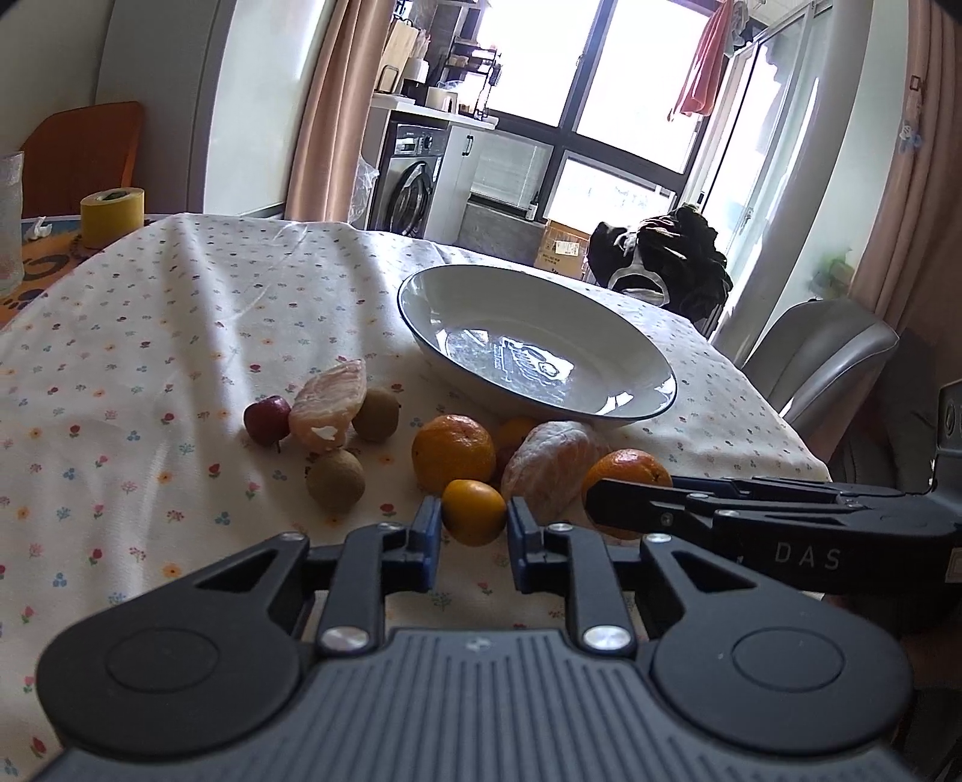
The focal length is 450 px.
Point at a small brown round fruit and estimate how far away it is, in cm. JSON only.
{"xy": [335, 479], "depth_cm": 17.3}
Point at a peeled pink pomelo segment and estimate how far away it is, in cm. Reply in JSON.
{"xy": [329, 400], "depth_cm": 19.3}
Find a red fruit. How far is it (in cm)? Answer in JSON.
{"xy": [265, 419], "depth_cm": 18.7}
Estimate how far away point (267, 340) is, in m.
0.266
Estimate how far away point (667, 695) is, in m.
0.045
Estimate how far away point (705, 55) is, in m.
1.393
